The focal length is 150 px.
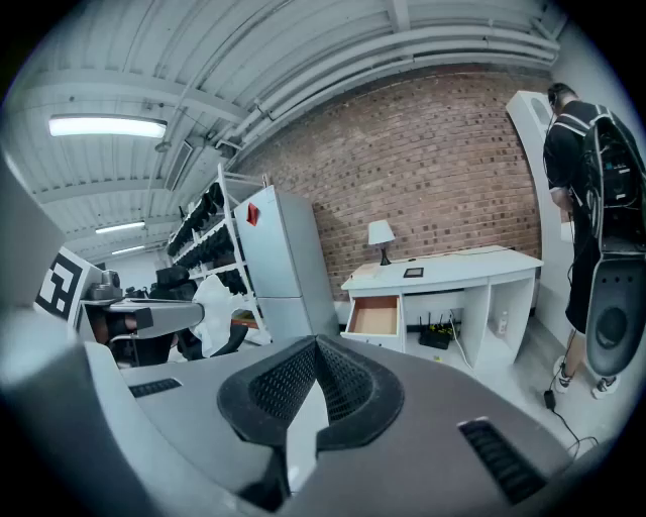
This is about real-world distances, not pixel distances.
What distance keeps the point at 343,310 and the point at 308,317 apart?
1.917ft

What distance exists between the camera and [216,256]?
1.505 m

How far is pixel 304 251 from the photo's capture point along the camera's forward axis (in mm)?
1267

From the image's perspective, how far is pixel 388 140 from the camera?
3.578 feet

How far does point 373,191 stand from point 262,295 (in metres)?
1.365

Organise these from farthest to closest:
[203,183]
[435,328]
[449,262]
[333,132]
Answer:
[203,183]
[333,132]
[435,328]
[449,262]

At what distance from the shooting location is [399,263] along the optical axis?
115.5cm

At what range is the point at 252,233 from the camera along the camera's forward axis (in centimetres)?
118.6

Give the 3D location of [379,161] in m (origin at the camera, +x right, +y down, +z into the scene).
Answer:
(0.511, -0.874, 1.175)

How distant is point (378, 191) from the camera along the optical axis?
1.248m

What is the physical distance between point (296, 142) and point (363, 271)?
62.16 inches

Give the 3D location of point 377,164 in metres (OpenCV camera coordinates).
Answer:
(0.495, -0.850, 1.191)

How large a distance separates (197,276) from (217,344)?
244.3cm

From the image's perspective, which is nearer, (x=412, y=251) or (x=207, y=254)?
(x=412, y=251)

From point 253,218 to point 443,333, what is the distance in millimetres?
1889

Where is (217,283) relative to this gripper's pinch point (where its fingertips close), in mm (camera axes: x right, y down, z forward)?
(-124, -23, 63)

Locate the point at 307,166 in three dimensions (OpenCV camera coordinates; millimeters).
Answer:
(-152, -999, 1485)

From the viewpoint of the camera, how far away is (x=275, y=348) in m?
0.084

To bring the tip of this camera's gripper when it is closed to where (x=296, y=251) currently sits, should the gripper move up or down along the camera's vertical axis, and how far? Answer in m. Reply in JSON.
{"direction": "up", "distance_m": 0.109}

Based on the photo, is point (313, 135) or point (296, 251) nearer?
point (296, 251)

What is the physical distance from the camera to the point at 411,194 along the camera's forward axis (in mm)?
1128

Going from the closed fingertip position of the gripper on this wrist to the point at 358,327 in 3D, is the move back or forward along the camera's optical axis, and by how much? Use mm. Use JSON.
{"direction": "forward", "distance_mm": 819}

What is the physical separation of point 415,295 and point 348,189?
44.47 inches

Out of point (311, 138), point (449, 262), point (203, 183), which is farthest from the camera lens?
point (203, 183)

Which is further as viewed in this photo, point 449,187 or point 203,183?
point 203,183

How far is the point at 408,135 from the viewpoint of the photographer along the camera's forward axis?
1004 mm

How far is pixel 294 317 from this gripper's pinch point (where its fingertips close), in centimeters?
118.8
